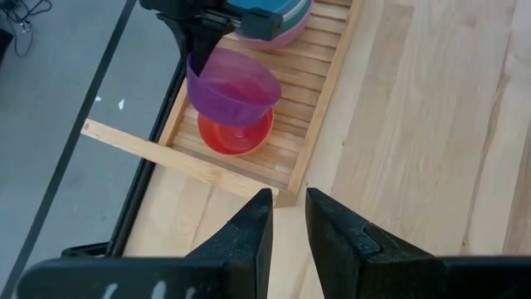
depth of the low red-orange plastic bowl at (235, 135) ... 441 millimetres
the low red-orange plastic bowl lateral offset from the gripper axis ... 65 millimetres left
